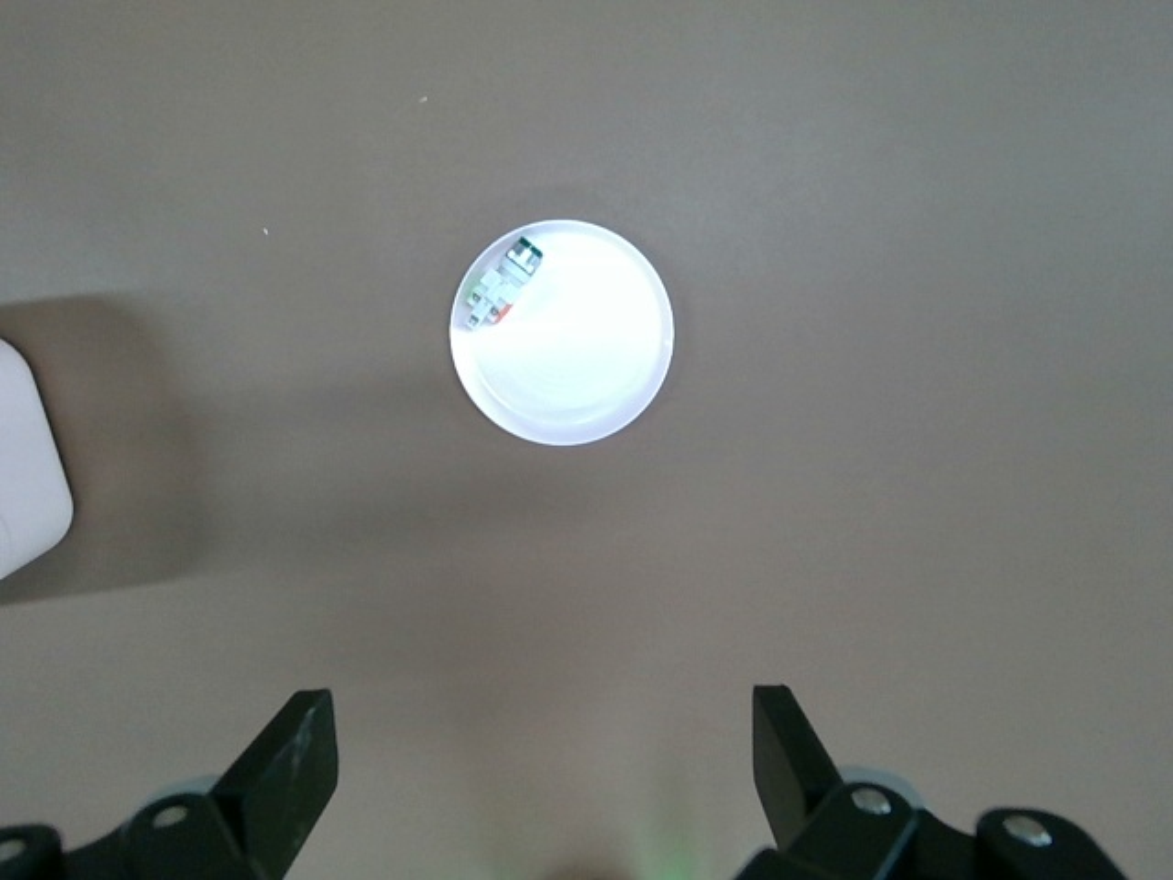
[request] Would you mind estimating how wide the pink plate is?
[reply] Approximately 18.6 cm.
